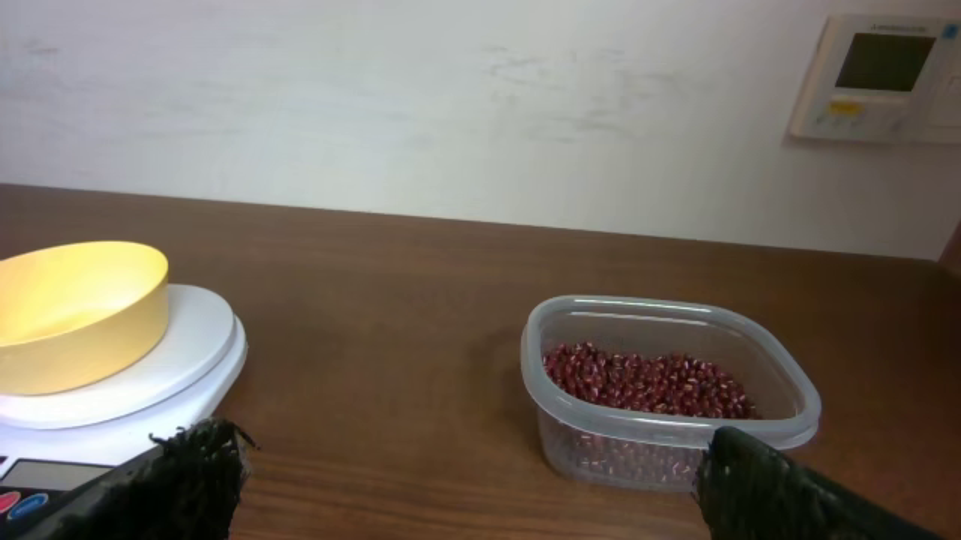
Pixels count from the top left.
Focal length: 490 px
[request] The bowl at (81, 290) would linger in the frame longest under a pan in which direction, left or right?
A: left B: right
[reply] A
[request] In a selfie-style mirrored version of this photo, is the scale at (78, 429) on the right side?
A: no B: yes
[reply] B
